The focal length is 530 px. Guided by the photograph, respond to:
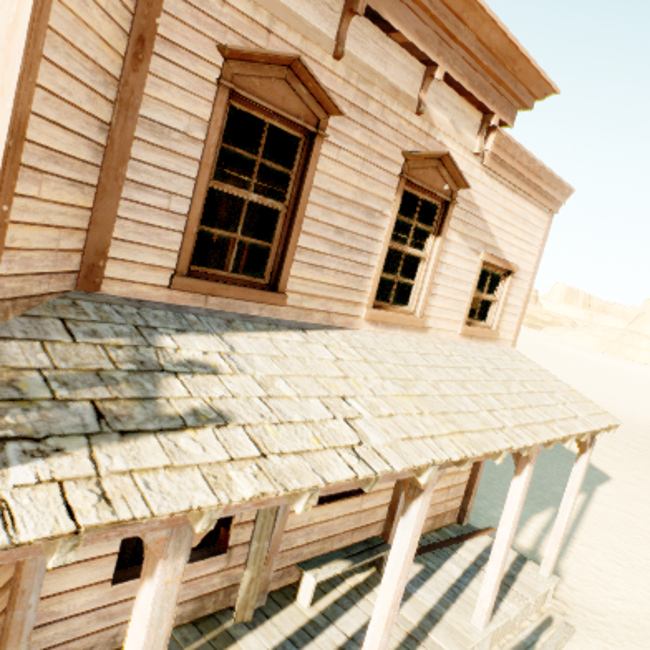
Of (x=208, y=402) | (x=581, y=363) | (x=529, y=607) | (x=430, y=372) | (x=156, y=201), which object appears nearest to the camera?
(x=208, y=402)

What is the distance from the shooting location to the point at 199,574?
6.07m

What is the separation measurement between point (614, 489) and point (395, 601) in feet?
44.7

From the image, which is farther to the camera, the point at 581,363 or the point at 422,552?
the point at 581,363

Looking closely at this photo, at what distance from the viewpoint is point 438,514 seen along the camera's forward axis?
9.48 meters

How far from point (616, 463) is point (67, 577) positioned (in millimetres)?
19372

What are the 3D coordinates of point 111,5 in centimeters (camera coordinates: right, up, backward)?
(-141, 217, -384)

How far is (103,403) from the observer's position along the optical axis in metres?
3.28

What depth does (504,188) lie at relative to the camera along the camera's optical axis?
26.5 feet

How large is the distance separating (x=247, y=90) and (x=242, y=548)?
495 centimetres

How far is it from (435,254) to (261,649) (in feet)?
17.2

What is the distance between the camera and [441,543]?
355 inches

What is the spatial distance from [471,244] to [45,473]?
21.6 feet

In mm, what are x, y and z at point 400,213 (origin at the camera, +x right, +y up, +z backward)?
(1043, 1489, -6982)

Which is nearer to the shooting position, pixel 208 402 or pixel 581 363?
pixel 208 402

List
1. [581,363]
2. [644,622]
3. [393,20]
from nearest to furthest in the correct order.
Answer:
[393,20]
[644,622]
[581,363]

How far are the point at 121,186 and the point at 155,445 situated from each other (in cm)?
225

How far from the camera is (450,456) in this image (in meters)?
4.52

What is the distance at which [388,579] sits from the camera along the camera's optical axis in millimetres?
5174

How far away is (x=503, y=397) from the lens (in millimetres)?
6716

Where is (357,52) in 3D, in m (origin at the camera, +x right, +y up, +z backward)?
(0.37, 2.84, -5.53)

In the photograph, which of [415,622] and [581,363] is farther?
[581,363]

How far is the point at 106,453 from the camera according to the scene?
2.92 metres
